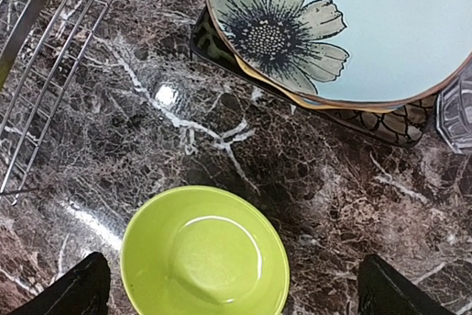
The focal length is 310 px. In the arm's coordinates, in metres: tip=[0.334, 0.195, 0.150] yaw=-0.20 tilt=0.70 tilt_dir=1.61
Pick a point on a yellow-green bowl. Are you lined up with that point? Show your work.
Yellow-green bowl: at (203, 262)
Where the gripper would land if lowered straight down: (265, 233)
Gap right in the image ~ -0.050 m
Gap up in the image ~ -0.027 m
Image right, in the arm's axes = (cos(yaw), sin(yaw)) = (cos(-0.20), sin(-0.20)) = (0.980, -0.199)
Image up, in the arm's axes = (-sin(yaw), cos(yaw)) = (0.199, 0.980)
Move = gap right * image right + gap up * image up = -0.050 * (0.980, -0.199) + (-0.027) * (0.199, 0.980) = (-0.054, -0.017) m
New position = tip + move = (0.334, 0.195) + (-0.054, -0.017) = (0.280, 0.178) m
Length of the move = sqrt((-0.054)**2 + (-0.017)**2) = 0.057 m
Lined up (within 0.02 m)? 0.057 >= 0.02, so no
